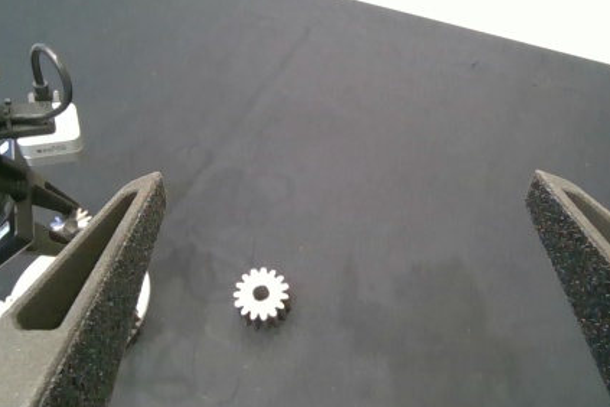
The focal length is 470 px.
Quick check: width of the smaller gear near 263,299 (inches)? Digits only.
2
Guess how far the smaller gear near 263,299 is from the lens. Answer in inches. Digits only.
18
